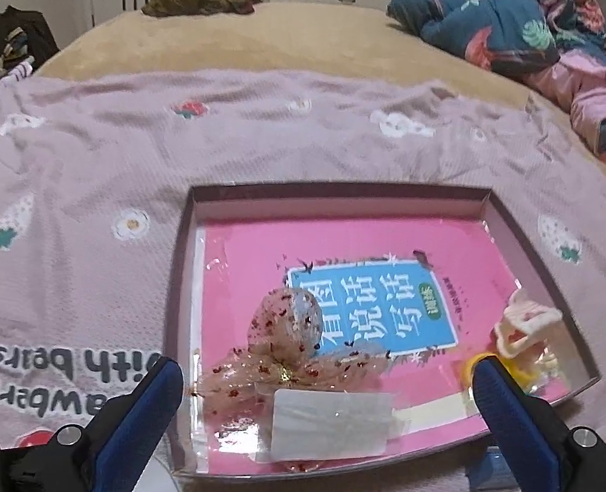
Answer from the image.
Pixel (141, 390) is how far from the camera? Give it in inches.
3.4
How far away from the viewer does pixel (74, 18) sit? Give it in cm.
210.8
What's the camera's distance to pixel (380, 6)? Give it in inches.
82.5
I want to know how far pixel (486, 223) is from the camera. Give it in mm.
348
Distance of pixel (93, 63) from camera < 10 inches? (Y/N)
N.
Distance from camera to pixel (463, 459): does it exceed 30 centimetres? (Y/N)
N.
